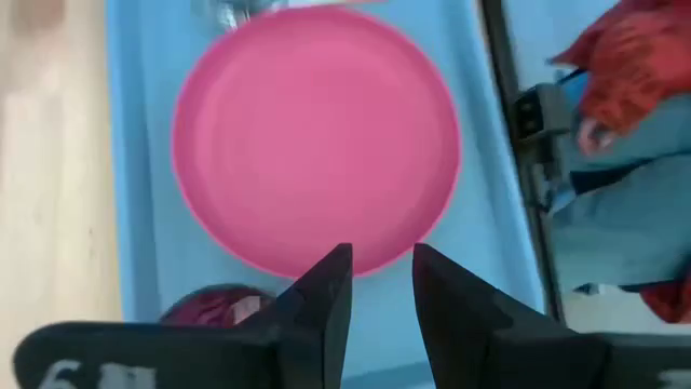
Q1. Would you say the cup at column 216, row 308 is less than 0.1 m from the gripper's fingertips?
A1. No.

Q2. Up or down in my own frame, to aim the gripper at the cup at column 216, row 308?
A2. Down.

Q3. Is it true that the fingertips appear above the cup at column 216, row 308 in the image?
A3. Yes.

